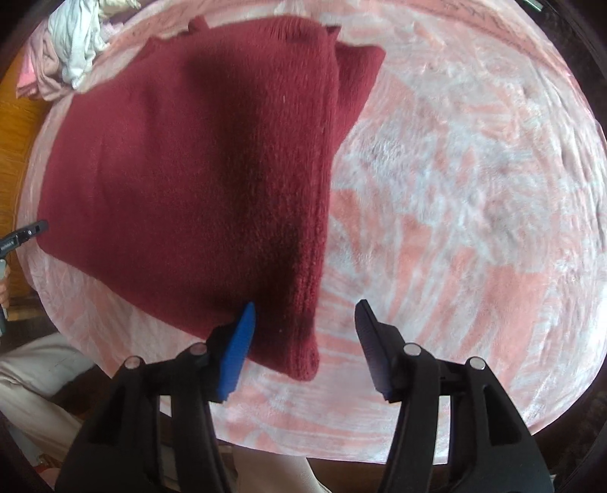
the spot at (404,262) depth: 13 cm.
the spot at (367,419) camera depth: 13 cm.
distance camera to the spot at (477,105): 13 cm.
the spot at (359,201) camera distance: 14 cm.
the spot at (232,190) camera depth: 13 cm.
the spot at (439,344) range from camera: 13 cm.
